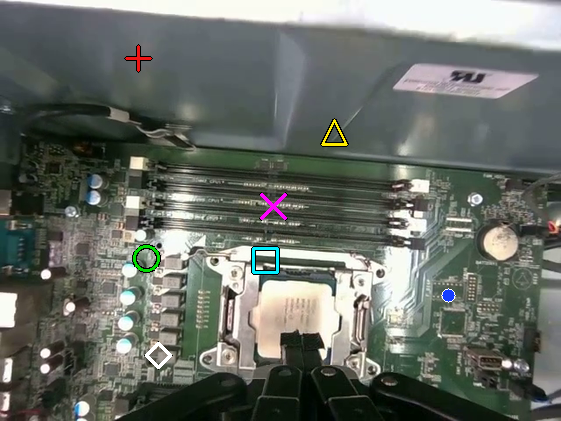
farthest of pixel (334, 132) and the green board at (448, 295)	The green board at (448, 295)
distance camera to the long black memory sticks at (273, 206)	0.20 meters
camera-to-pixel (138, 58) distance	0.10 meters
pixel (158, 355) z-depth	0.19 meters
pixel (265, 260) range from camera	0.20 meters
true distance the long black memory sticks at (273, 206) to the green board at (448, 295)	0.12 meters
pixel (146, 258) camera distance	0.20 meters
